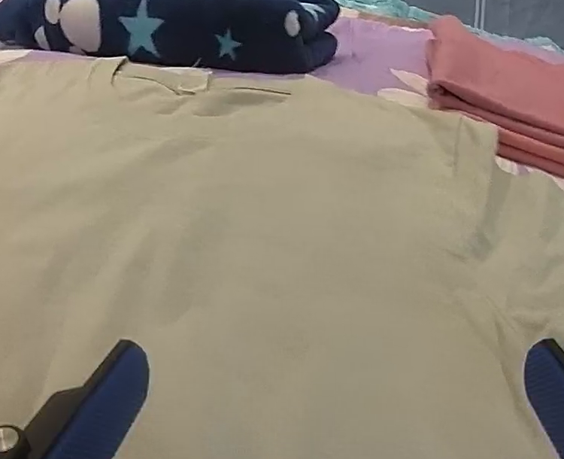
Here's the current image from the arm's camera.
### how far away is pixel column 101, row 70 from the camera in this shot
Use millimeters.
342 millimeters

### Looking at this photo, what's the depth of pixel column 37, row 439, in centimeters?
7.3 centimeters

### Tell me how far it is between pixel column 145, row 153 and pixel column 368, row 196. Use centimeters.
13.6 centimeters

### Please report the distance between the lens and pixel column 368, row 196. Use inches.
10.3 inches

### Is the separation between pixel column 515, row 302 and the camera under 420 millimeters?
yes

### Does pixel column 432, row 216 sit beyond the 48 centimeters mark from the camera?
no

